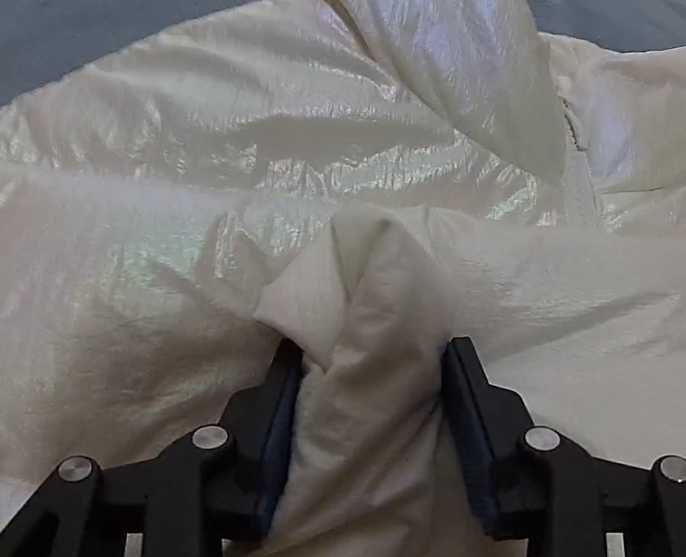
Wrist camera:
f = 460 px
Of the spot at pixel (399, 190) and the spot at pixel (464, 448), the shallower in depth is the spot at pixel (464, 448).
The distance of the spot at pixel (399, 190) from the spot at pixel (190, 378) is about 87 millimetres.
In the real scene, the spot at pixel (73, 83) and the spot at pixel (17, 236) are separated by 67 millimetres, point to point.
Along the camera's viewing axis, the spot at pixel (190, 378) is 110 millimetres out.
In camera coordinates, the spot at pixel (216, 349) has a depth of 110 millimetres.
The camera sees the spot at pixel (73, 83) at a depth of 145 millimetres.
